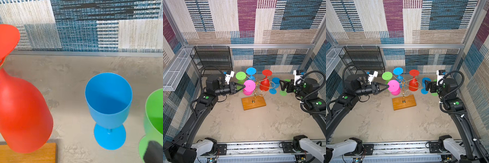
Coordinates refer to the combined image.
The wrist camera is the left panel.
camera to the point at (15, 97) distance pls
~0.228 m.
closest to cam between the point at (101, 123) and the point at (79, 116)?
The point at (101, 123).
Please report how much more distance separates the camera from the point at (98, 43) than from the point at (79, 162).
~0.196 m.
